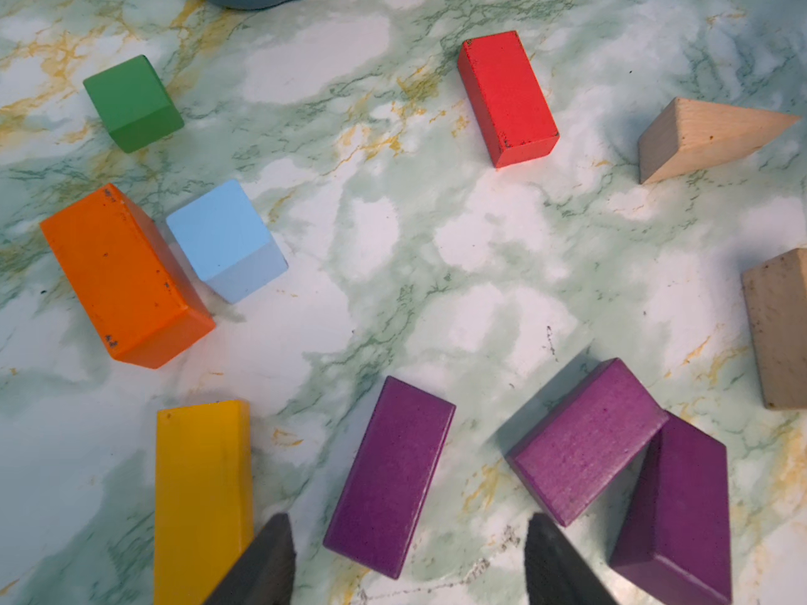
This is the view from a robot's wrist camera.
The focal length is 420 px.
If you crop this photo a little at a time from the top edge, which of the red bar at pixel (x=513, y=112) or the yellow block at pixel (x=203, y=436) gets cut off first? Answer: The red bar
If the red bar slid steadily rightward across the picture while the green block at pixel (x=127, y=93) stayed put, would their side-to-side gap shrink at first? Answer: No
To push the red bar closer to the yellow block at pixel (x=203, y=436), which way in the camera image should the gripper shove it, left or right? Answer: Left
If the image is split into two equal columns numbered 0 and 1 from the right, which holds the yellow block at pixel (x=203, y=436), column 1 or column 0? Answer: Column 1
Going from the bottom of the image toward the top, which do you get to later: the yellow block at pixel (x=203, y=436) or the red bar? Answer: The red bar
